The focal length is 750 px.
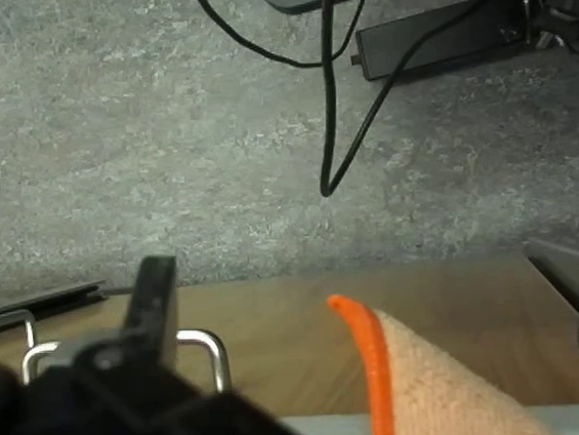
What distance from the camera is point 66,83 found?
1267 millimetres

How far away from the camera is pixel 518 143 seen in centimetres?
108.2

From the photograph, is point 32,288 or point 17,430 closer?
point 17,430

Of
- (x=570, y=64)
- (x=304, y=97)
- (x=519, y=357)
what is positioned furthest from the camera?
(x=304, y=97)

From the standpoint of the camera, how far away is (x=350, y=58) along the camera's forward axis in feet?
3.583

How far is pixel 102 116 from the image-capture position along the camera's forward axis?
1249 millimetres

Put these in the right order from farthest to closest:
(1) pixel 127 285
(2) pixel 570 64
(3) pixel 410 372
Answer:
(1) pixel 127 285 > (2) pixel 570 64 > (3) pixel 410 372

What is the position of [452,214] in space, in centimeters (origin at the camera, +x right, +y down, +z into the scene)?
(23.3, -0.5, 110.7)

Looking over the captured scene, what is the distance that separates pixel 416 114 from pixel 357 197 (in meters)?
0.150

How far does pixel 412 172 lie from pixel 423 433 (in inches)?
36.86

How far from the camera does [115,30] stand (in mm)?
1242

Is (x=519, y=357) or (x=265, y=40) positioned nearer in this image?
(x=519, y=357)

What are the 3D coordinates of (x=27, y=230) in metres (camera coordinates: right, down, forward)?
(-0.460, 0.023, 1.287)

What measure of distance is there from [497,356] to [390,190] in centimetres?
75.2

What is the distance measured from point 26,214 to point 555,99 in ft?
2.864

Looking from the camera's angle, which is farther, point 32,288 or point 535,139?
point 32,288

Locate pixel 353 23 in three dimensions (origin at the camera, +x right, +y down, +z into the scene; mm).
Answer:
(94, -291, 1124)

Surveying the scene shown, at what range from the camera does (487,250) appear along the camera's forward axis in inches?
43.13

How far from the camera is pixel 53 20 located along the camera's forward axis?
1274mm

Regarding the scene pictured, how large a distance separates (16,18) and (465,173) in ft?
2.670

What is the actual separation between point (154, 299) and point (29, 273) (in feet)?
4.041

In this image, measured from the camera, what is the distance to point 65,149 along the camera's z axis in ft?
4.160

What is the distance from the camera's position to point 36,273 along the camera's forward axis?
128.3 centimetres
